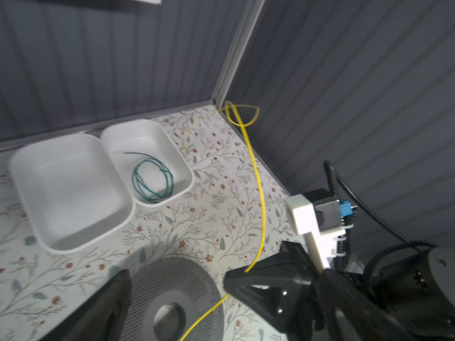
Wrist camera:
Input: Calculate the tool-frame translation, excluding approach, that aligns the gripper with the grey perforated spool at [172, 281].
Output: 9.7 cm to the left; 25.2 cm down.
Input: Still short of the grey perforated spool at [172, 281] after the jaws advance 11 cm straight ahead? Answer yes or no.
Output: Yes.
